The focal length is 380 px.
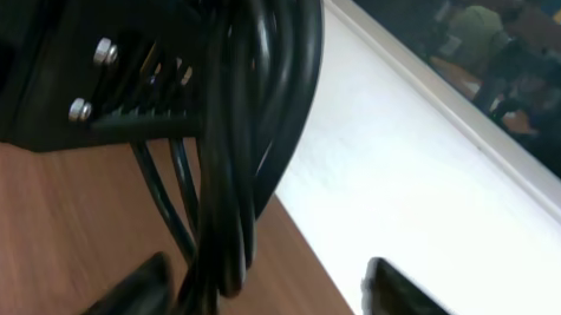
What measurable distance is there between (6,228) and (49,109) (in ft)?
1.668

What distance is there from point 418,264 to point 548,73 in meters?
0.365

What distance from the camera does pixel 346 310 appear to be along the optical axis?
704 millimetres

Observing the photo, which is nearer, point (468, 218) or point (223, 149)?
point (223, 149)

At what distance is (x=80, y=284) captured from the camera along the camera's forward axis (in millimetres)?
500

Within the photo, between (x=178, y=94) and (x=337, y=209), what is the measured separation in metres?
0.624

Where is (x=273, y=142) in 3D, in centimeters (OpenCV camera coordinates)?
(-0.2, -0.4, 9.2)

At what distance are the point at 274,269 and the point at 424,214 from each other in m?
0.272

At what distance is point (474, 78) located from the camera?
0.635 metres

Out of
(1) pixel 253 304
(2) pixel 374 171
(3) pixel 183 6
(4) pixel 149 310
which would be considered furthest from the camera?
(2) pixel 374 171

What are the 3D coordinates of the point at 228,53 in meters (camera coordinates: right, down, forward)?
(-0.013, -0.026, 0.096)

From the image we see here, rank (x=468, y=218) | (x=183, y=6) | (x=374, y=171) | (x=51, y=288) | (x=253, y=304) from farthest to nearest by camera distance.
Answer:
(x=374, y=171)
(x=253, y=304)
(x=468, y=218)
(x=51, y=288)
(x=183, y=6)

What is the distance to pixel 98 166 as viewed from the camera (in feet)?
2.124

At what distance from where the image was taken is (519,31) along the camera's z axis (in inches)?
27.17

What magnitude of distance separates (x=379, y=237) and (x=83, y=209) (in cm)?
47.9

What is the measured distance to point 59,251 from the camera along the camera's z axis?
51.4 cm

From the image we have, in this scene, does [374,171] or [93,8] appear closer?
[93,8]

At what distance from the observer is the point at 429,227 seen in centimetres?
60.2

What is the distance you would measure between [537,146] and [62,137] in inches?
23.94

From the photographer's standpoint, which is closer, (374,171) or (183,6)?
(183,6)

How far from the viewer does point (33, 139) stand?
108 millimetres

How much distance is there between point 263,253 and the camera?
2.305 feet

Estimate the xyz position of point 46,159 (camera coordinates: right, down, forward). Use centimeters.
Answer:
(-37.4, 0.4, 60.3)
